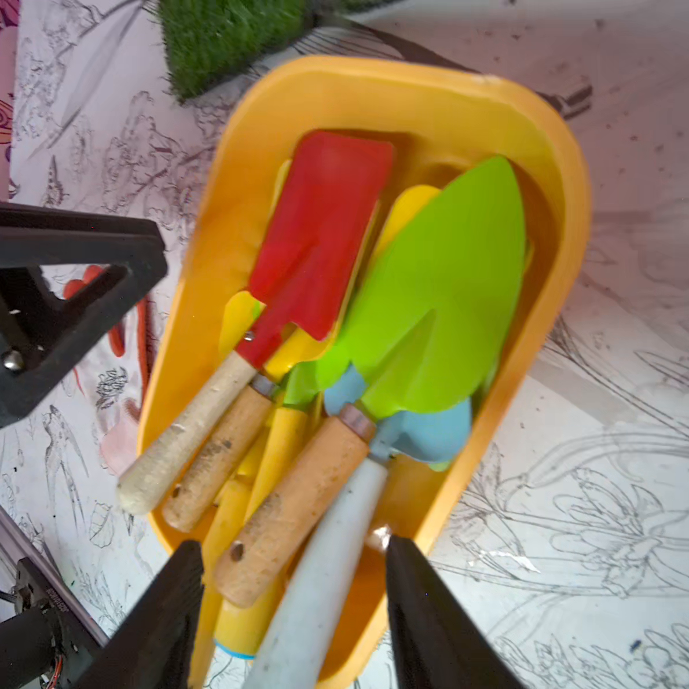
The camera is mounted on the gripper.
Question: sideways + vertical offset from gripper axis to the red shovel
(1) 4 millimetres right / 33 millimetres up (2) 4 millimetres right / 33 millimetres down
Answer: 1

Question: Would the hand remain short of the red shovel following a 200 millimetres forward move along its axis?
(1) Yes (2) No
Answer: 2

